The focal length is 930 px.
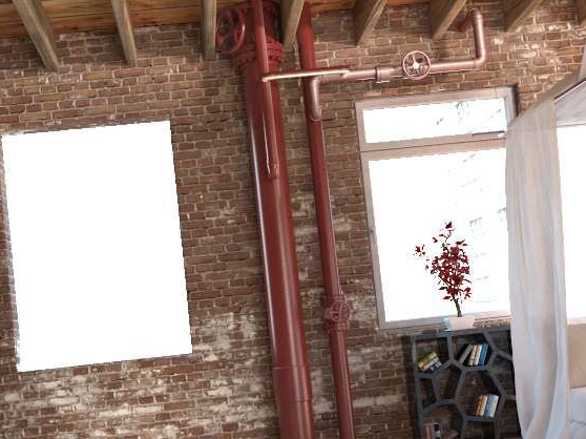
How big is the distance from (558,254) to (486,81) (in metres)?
2.50

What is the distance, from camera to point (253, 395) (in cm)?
684

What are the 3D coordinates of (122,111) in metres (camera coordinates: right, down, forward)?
(-1.29, -0.81, 6.99)

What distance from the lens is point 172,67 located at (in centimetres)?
706

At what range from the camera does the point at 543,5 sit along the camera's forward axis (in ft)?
24.3

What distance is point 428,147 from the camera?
7.27 metres

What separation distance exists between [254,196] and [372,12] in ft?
5.20

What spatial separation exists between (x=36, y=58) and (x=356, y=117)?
8.11ft

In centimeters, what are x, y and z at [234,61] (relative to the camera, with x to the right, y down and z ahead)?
(-44, -116, 687)

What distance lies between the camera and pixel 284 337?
6.61m

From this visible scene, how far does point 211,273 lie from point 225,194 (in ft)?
1.98

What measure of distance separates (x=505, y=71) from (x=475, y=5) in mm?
568

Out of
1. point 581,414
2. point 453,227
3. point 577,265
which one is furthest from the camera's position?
point 453,227

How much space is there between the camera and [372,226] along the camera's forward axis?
7.15 m

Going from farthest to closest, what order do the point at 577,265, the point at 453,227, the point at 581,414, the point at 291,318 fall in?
1. the point at 453,227
2. the point at 291,318
3. the point at 577,265
4. the point at 581,414

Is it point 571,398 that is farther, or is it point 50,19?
point 50,19

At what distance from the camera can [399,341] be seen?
22.9ft

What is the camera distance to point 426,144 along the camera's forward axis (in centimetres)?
727

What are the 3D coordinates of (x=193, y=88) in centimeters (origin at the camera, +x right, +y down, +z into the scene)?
(-76, -99, 707)

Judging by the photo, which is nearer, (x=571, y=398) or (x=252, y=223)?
(x=571, y=398)

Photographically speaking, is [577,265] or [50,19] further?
[50,19]

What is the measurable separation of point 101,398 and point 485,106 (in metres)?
3.70

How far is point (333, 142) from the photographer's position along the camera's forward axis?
23.4 feet
